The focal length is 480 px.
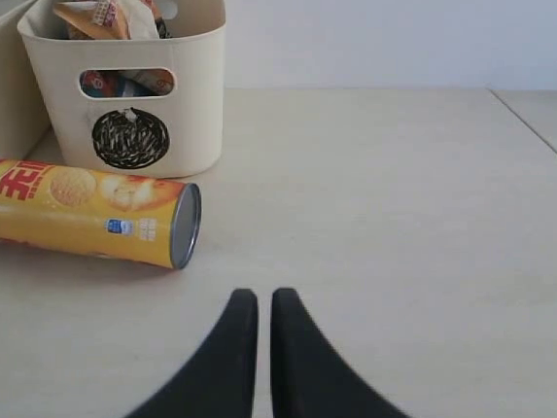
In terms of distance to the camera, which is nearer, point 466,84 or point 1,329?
point 1,329

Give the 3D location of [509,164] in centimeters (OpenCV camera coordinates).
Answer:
(24.9, -4.8, 52.3)

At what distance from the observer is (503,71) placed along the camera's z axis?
26.47 inches

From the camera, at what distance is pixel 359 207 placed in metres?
0.45

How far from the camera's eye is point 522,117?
0.62 m

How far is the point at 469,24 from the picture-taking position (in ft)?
2.06

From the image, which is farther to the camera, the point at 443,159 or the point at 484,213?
the point at 443,159

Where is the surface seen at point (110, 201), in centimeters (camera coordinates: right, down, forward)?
(-12.3, -0.5, 34.9)

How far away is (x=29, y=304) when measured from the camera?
1.132 feet

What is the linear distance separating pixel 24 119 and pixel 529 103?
62.3cm

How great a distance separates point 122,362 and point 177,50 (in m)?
0.24

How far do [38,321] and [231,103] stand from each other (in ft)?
1.25

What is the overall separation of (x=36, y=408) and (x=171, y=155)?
0.25 meters

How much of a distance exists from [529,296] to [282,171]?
24.9 centimetres

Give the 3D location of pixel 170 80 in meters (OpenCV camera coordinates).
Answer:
(-0.097, -0.116, 0.429)

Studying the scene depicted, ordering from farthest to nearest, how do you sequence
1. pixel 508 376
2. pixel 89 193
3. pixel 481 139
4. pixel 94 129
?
pixel 481 139, pixel 94 129, pixel 89 193, pixel 508 376

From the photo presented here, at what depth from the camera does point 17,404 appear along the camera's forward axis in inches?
11.22

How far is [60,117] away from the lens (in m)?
0.42

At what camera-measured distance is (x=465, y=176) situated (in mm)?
500

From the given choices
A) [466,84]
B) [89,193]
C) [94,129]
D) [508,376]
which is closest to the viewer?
[508,376]

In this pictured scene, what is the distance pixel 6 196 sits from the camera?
353 millimetres

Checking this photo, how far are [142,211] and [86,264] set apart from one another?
76mm

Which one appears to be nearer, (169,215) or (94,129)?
(169,215)
